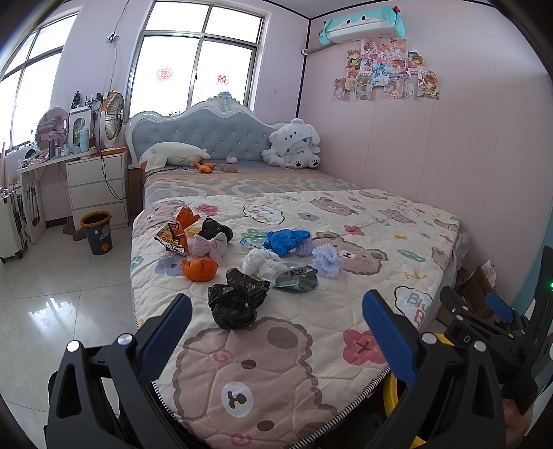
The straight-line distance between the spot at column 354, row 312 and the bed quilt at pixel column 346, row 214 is 63 centimeters.
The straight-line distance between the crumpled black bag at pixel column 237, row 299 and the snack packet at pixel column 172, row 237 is 24 centimeters.
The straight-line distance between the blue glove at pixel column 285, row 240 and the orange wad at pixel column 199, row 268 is 22 centimeters.
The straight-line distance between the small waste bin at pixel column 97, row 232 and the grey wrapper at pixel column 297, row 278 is 153 centimeters.
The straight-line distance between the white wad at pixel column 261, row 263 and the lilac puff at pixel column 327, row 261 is 14 centimeters.
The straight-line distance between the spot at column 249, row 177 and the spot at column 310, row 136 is 109 centimeters.
